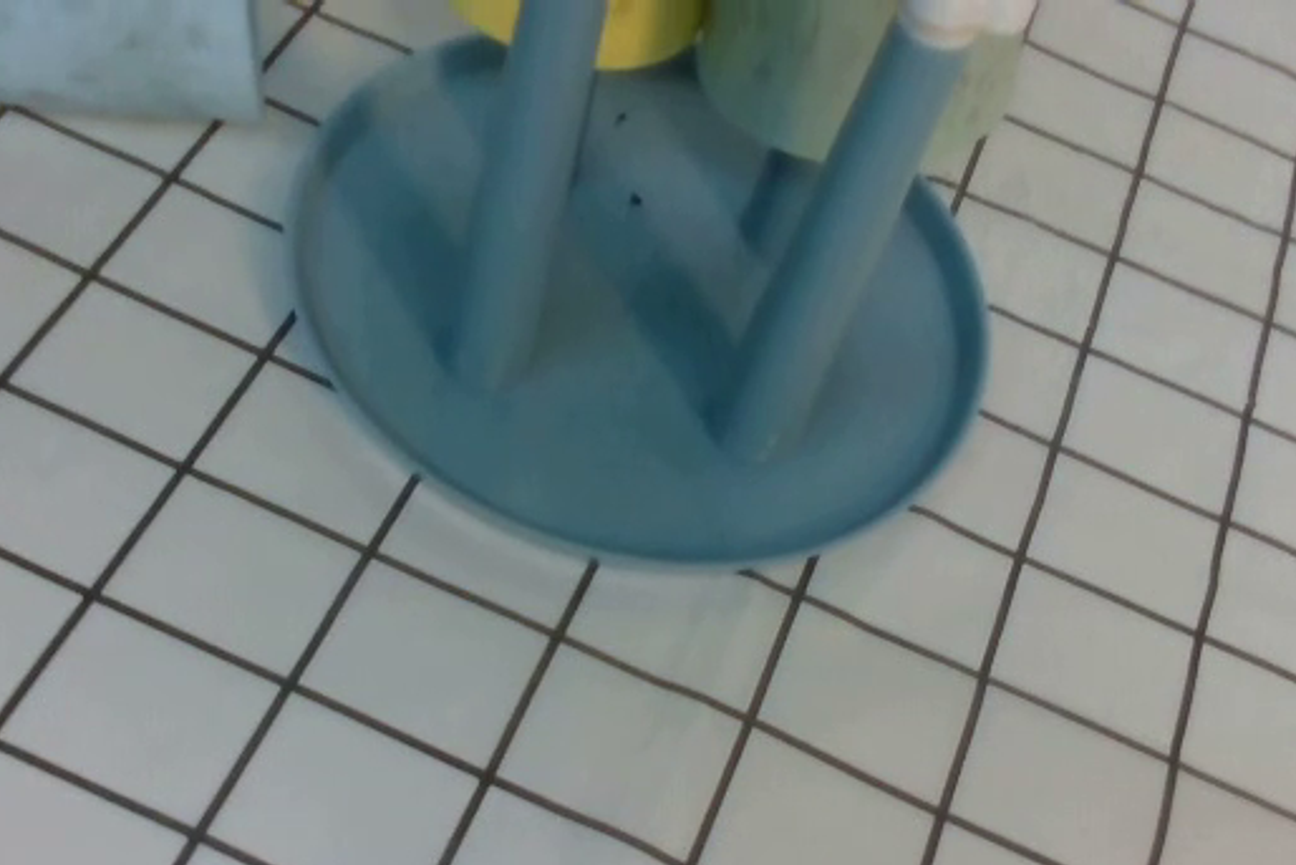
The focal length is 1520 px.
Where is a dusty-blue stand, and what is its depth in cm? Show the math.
Position in the image: (669, 341)
Endpoints: (296, 250), (984, 314)
Span in pixels = sqrt((984 - 296)^2 + (314 - 250)^2) = 691 px
True span ≈ 18.6 cm
Distance from the camera = focal length * true span / span in pixels = 1520 * 18.6 / 691 = 40.9 cm
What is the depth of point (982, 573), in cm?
38.7
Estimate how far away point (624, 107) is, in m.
0.446
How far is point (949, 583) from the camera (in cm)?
38.4
